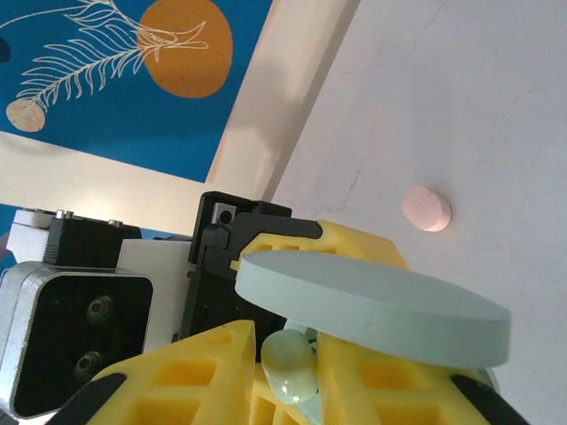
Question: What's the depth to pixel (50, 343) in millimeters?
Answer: about 101 millimetres

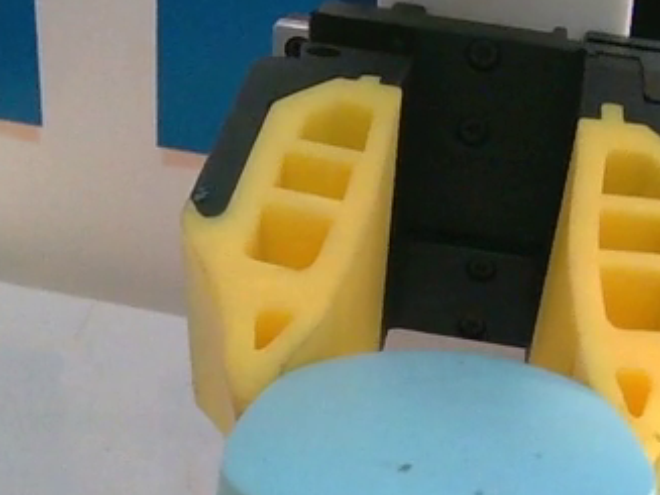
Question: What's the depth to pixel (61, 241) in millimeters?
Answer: about 827 millimetres

